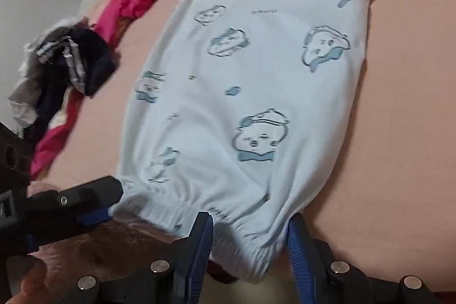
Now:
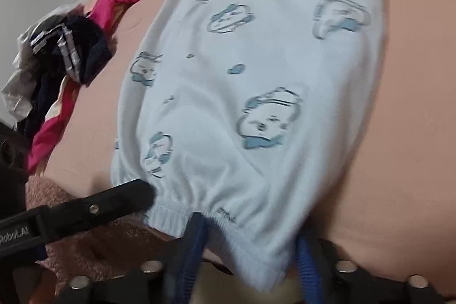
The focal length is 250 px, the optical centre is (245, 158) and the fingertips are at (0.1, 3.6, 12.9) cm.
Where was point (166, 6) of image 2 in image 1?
[170, 26]
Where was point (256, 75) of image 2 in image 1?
[250, 97]
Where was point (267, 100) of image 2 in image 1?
[259, 120]
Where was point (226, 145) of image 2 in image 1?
[222, 157]
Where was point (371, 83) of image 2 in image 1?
[351, 106]
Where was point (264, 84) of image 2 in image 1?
[257, 105]
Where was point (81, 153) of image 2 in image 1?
[85, 162]
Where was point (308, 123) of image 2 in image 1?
[296, 141]
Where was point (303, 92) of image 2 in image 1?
[291, 114]
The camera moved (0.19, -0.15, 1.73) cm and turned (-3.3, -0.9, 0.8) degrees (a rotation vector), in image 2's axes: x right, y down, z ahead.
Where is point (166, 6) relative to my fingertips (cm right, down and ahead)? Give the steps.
Match in image 1: (170, 26)
Lens distortion: too large to triangulate
Estimated depth: about 22.4 cm
Right of the camera: about -8.5 cm
Down from the camera: about -16.4 cm
From the fingertips = (right, down, depth) - fingertips = (-8.5, -16.4, 22.4) - (0.1, 3.6, 12.9) = (-8.6, -20.0, 9.5) cm
Between the fingers? no
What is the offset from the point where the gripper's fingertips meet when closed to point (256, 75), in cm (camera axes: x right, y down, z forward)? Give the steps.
Match in image 1: (250, 97)
Lens distortion: small
With the camera's turn undone = (250, 97) rotated by (3.3, 0.9, -0.8) degrees = (253, 81)
Parallax in y = 81 - 75 = 6 px, too small to triangulate
Estimated depth: about 13.9 cm
Right of the camera: about 0.6 cm
Down from the camera: about -4.8 cm
From the fingertips = (right, down, depth) - fingertips = (0.6, -4.8, 13.9) - (0.1, 3.6, 12.9) = (0.5, -8.4, 1.0) cm
Between the fingers? no
